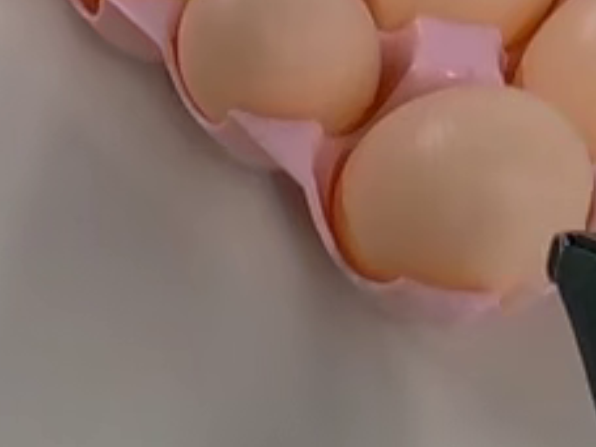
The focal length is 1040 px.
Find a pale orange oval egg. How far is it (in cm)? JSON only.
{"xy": [461, 189], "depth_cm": 16.9}
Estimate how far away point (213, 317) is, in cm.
20.8
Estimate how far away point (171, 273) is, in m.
0.22
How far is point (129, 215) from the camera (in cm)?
22.8
